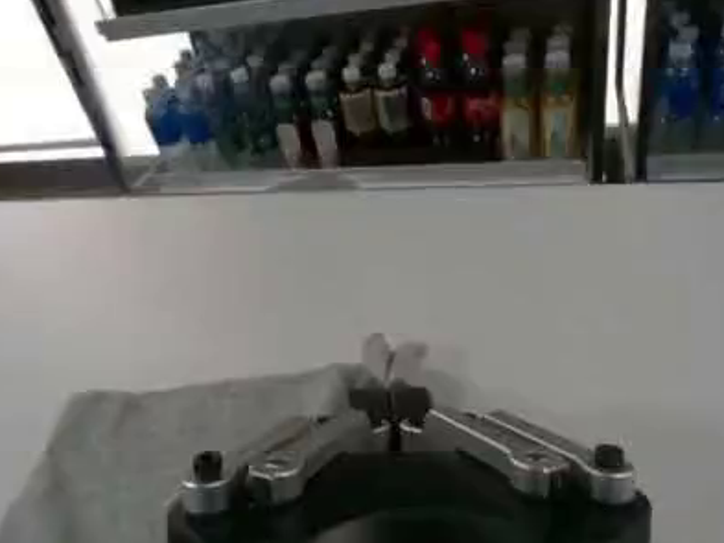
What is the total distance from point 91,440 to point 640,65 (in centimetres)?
90.1

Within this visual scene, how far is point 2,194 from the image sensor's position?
2339 millimetres

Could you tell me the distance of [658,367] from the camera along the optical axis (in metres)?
0.21

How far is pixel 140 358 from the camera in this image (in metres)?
0.27

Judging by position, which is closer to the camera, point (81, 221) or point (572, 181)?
point (81, 221)

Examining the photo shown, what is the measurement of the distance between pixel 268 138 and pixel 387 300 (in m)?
1.03

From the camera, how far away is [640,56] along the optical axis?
873 millimetres

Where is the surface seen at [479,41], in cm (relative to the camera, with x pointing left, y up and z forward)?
(-19.9, 38.7, 102.0)

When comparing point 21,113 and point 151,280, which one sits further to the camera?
point 21,113

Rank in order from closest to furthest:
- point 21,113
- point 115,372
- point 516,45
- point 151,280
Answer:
point 115,372
point 151,280
point 516,45
point 21,113

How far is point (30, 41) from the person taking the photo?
2084 mm

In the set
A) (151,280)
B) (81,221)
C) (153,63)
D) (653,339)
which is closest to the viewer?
(653,339)

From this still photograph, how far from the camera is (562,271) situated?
0.26 meters

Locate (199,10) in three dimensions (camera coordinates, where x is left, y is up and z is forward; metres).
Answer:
(0.286, 0.462, 1.079)

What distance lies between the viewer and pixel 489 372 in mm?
226

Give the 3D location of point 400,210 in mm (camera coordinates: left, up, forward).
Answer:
(-21, 32, 322)

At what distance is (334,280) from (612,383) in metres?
0.13

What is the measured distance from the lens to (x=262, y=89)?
46.75 inches

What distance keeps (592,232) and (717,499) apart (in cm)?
13.3

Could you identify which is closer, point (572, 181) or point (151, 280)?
point (151, 280)

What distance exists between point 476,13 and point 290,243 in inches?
36.63

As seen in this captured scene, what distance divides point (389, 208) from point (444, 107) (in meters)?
0.81

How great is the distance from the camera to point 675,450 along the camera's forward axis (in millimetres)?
189
